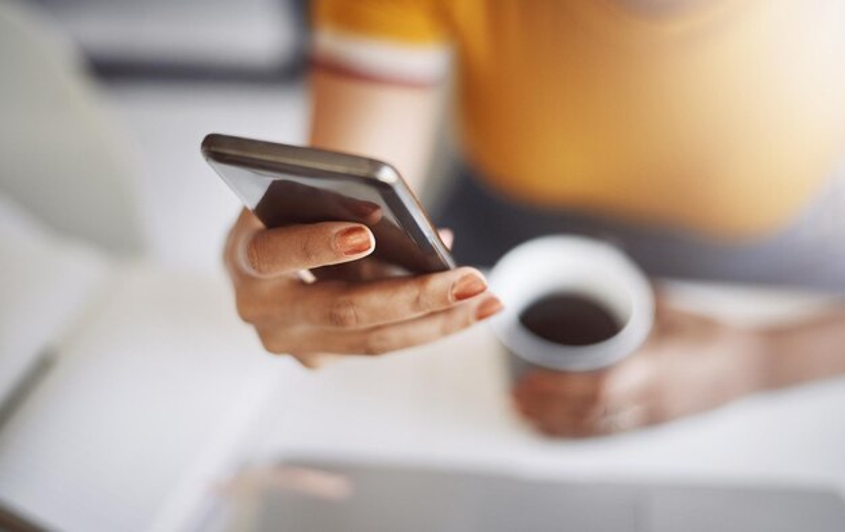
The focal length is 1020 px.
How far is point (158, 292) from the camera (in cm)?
57.8
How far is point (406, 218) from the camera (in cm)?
36.0
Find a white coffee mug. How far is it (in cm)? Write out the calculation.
Location: (577, 280)
Edges: (493, 290), (653, 305)
Size in pixels = sqrt((653 - 493)^2 + (305 - 290)^2) = 161 px
Real size: about 8.4 cm
Depth = focal length * real size / size in pixels = 1020 * 8.4 / 161 = 53.2 cm
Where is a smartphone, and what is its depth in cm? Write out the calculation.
Location: (330, 196)
Edges: (203, 145), (454, 261)
Size in pixels = sqrt((454 - 203)^2 + (261 - 145)^2) = 277 px
Real size: about 9.7 cm
Depth = focal length * real size / size in pixels = 1020 * 9.7 / 277 = 35.7 cm
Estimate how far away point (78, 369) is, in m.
0.492
